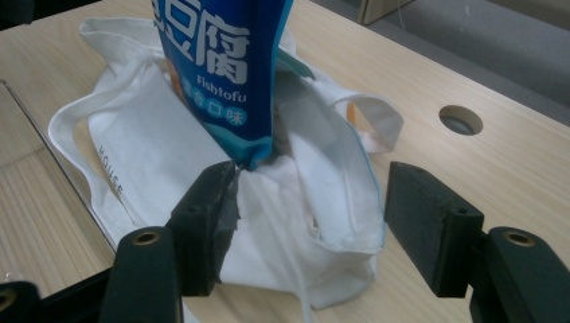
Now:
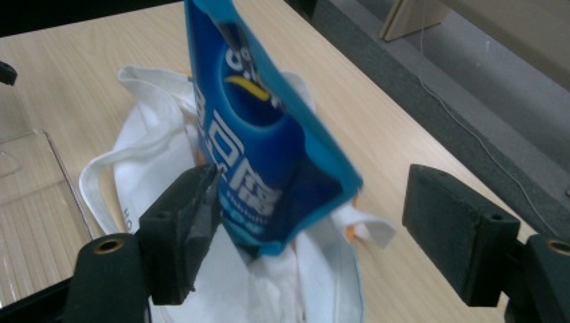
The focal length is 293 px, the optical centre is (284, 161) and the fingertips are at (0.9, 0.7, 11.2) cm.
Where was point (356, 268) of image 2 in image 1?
[366, 156]
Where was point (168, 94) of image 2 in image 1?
[136, 43]
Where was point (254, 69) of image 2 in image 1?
out of view
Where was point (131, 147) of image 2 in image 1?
[101, 93]
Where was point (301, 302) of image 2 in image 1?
[310, 209]
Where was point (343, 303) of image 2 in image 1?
[356, 195]
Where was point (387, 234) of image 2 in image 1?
[394, 124]
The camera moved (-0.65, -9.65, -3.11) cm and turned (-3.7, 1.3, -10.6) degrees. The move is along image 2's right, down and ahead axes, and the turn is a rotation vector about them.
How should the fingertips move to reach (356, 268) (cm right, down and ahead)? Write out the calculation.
Match in image 1: (366, 156)
Lens distortion: small
With the camera's turn undone = (366, 156) rotated by (3.7, -1.3, 10.6) degrees = (360, 152)
Disparity in y = 152 - 268 = -116 px
Pixels from centre = 152 - 161 = -9 px
Depth = (focal length · move down - pixels from centre · move ahead) / disparity = (293 · (-9.65) - (-9) · (-3.11)) / (-116) = (-2827.45 - 27.99) / (-116) = -2855.44 / (-116) = 24.6 cm
Right of the camera = (x - centre x) · depth / focal length = (356 - 284) · 24.6 / 293 = 6.0 cm
Down from the camera = (y - centre y) · depth / focal length = (268 - 161) · 24.6 / 293 = 9.0 cm
Offset = (right, down, depth) - fingertips = (6.0, 9.0, 24.6) - (0.9, 0.7, 11.2) = (5.1, 8.3, 13.4) cm
Would closing now pinch that exact spot? no
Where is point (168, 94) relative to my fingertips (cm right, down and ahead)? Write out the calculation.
Match in image 1: (136, 43)
Lens distortion: small
With the camera's turn undone = (136, 43) rotated by (3.7, -1.3, 10.6) degrees = (150, -8)
Disparity in y = -8 - 94 = -102 px
Pixels from centre = -8 - 161 = -169 px
Depth = (focal length · move down - pixels from centre · move ahead) / disparity = (293 · (-9.65) - (-169) · (-3.11)) / (-102) = (-2827.45 - 525.59) / (-102) = -3353.04 / (-102) = 32.9 cm
Right of the camera = (x - centre x) · depth / focal length = (168 - 284) · 32.9 / 293 = -13.0 cm
Down from the camera = (y - centre y) · depth / focal length = (94 - 161) · 32.9 / 293 = -7.5 cm
Offset = (right, down, depth) - fingertips = (-13.0, -7.5, 32.9) - (0.9, 0.7, 11.2) = (-13.9, -8.2, 21.7) cm
Would closing now pinch that exact spot? no
